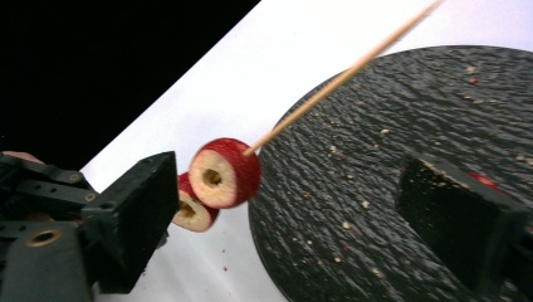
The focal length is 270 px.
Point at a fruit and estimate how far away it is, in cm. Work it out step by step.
Position in the image: (224, 173)
Edges: (200, 149), (249, 198)
Span in pixels = √((249 - 200)² + (198 - 149)²) = 69 px
Real span ≈ 2.9 cm
Distance from the camera = focal length · real span / span in pixels = 270 · 2.9 / 69 = 11.3 cm
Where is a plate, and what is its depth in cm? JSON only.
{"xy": [438, 101], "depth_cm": 18.6}
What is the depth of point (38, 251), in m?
0.056
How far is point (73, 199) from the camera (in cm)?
16.1
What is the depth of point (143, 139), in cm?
39.8
